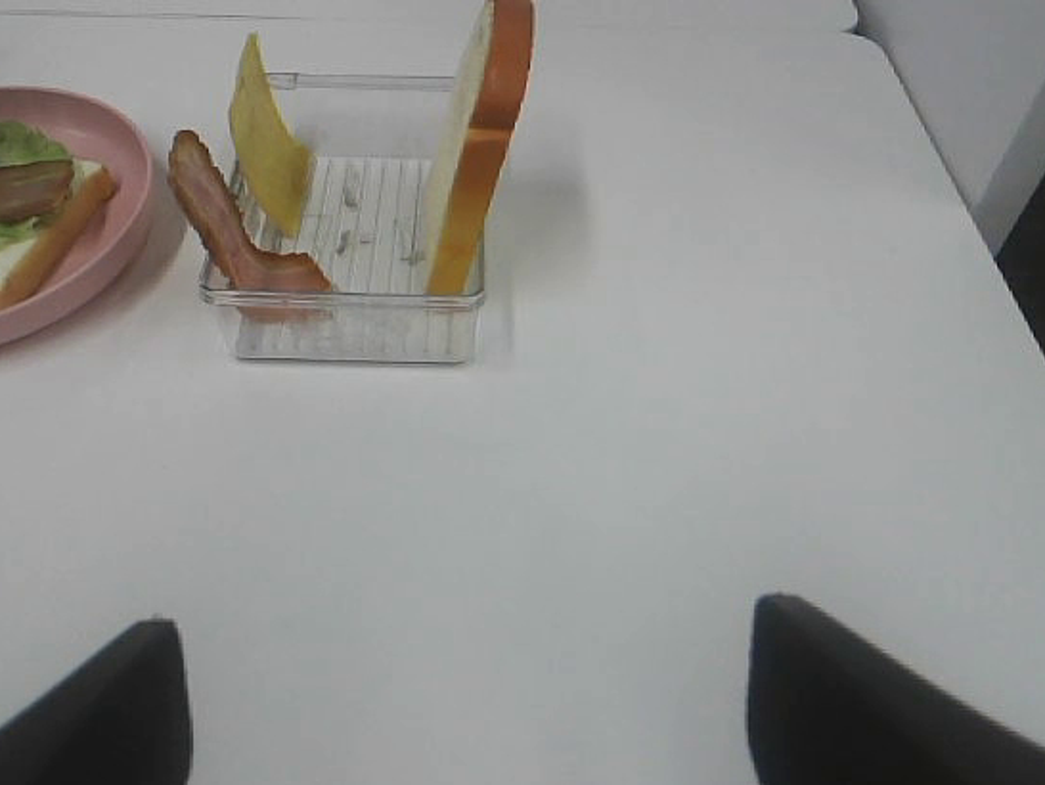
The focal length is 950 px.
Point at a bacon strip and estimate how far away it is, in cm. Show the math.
Location: (200, 190)
Endpoints: (169, 161), (289, 289)
Span in pixels = sqrt((289 - 169)**2 + (289 - 161)**2) = 175 px
True span ~ 7.8 cm
Distance from the camera = focal length * true span / span in pixels = 950 * 7.8 / 175 = 42.3 cm
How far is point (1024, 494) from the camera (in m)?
0.42
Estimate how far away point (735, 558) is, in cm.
40.3
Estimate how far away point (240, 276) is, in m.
0.45
